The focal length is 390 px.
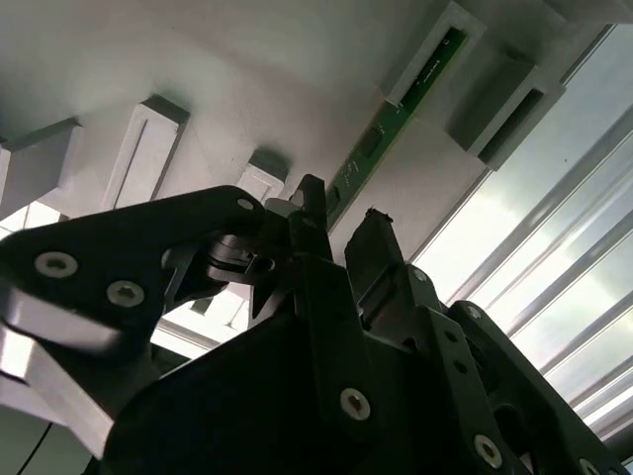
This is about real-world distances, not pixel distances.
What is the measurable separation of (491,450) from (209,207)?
8.2 cm

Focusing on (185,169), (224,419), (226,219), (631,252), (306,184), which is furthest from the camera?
(631,252)

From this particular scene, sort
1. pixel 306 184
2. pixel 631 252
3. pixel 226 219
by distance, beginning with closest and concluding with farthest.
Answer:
1. pixel 226 219
2. pixel 306 184
3. pixel 631 252

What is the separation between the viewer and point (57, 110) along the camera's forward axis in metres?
0.163

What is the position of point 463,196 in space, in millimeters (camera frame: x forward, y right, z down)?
(185, 70, -18)

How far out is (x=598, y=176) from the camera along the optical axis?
0.178m

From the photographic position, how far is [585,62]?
15.5cm

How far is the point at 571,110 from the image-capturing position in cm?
16.4

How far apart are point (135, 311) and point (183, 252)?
2.4 centimetres

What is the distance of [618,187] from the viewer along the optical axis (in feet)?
0.593

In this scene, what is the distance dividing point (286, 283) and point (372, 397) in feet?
0.132

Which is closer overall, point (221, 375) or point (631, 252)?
point (221, 375)

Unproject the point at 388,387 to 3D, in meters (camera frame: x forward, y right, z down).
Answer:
(0.081, 0.015, 0.032)

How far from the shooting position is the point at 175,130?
15.5 cm

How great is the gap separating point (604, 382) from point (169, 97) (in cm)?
29.5

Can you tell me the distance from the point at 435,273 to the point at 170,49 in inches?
6.32

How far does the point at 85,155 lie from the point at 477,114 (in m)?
0.166

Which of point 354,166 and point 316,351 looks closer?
point 316,351

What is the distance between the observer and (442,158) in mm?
169

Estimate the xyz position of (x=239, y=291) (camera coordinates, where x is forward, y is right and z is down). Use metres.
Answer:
(0.215, -0.041, 0.031)

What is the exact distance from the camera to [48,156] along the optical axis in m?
0.157

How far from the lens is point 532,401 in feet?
0.303

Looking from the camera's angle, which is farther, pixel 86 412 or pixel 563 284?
pixel 563 284
